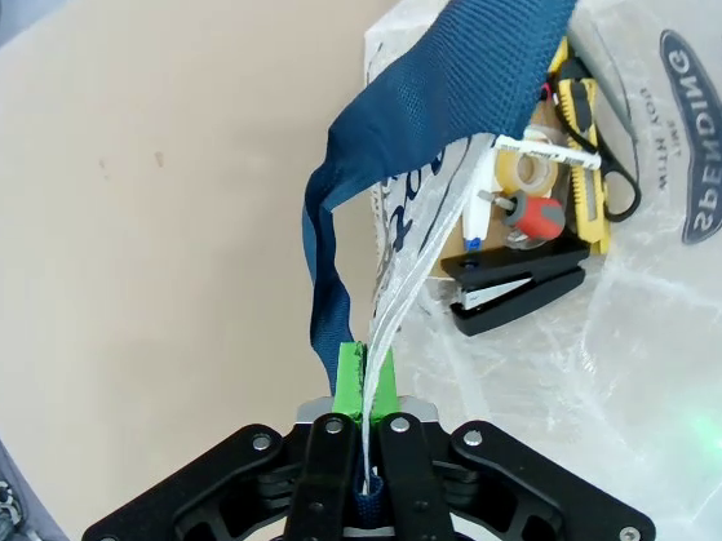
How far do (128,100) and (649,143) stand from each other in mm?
413

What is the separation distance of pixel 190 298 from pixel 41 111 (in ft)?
0.768

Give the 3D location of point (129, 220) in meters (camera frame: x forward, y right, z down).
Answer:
(0.375, -0.202, -0.043)

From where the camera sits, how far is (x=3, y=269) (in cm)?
38.7

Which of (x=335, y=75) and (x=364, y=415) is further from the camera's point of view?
(x=335, y=75)

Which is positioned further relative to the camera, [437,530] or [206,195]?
[206,195]

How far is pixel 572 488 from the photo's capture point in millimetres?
86

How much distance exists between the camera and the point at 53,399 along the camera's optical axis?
0.419 metres

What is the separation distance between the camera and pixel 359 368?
14.0 centimetres

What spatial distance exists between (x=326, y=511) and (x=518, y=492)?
0.042 metres

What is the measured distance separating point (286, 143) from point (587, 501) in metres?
0.333

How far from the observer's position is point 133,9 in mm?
331

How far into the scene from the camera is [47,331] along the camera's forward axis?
40.1cm

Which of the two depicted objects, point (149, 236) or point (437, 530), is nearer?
point (437, 530)

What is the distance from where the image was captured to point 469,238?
12.72 inches

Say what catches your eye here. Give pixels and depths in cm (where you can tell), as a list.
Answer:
- navy strap (453, 91)
- yellow cutter (589, 207): 32.4 cm
- black stapler (517, 291): 33.8 cm

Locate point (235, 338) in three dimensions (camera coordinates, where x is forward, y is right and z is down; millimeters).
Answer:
(397, -110, 60)

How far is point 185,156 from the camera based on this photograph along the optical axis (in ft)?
1.188
